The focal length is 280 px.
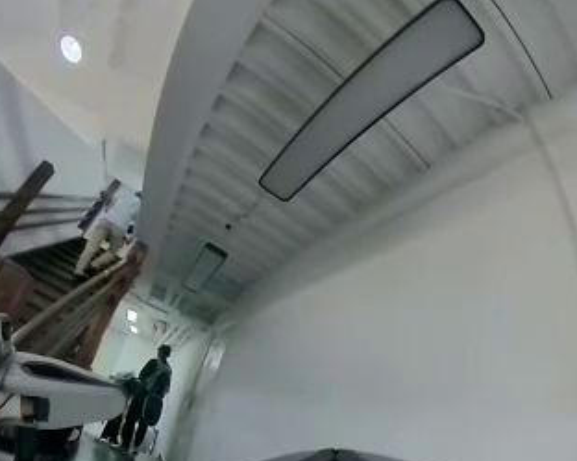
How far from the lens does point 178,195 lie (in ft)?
8.257

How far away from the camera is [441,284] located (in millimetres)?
935

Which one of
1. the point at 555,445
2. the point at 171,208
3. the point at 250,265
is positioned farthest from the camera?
the point at 250,265

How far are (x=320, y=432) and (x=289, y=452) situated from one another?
0.795 feet

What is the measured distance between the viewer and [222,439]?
1.746 meters

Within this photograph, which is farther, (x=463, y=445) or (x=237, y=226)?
(x=237, y=226)

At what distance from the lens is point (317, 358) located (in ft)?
4.377

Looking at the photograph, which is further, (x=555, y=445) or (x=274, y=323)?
(x=274, y=323)

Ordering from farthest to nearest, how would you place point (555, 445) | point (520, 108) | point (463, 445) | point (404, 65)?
1. point (520, 108)
2. point (404, 65)
3. point (463, 445)
4. point (555, 445)

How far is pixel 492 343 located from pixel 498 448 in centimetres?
30.1

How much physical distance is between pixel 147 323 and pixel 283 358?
4593 millimetres

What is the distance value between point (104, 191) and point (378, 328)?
537.8 centimetres

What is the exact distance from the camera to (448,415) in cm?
57.6

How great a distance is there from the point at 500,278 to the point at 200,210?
7.852ft

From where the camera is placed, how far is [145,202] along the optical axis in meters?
2.420

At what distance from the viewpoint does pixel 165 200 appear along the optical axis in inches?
92.92

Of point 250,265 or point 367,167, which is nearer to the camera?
point 367,167

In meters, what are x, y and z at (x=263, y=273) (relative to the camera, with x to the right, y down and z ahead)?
(-0.284, 0.464, 3.141)

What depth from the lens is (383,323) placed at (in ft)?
3.523

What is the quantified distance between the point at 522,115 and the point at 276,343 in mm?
2010

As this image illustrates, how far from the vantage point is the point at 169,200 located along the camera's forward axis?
236.0cm

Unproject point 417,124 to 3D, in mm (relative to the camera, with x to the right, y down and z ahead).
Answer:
(649, -590, 1417)

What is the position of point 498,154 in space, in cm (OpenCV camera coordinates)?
(91.7, -40.5, 109.0)
